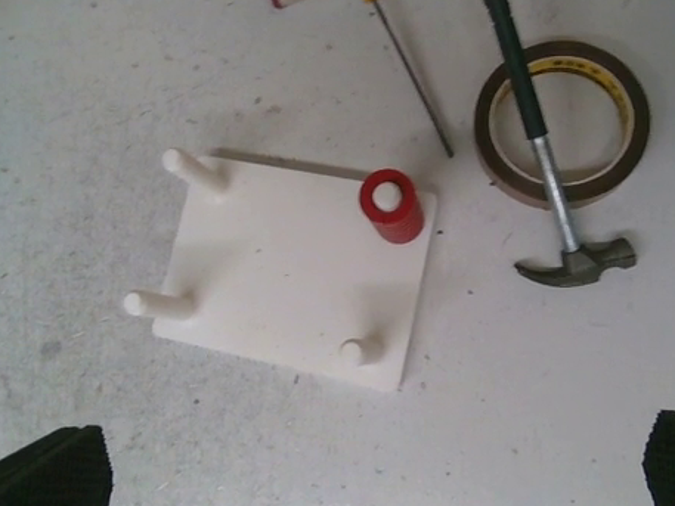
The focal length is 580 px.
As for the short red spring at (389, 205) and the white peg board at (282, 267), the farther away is the white peg board.
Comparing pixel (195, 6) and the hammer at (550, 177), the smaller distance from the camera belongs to the hammer at (550, 177).
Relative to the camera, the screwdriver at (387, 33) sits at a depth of 37.9 centimeters.
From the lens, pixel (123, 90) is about 41.3 centimeters away.
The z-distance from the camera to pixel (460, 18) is 37.0 centimeters.
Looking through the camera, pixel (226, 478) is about 35.4 centimeters away.
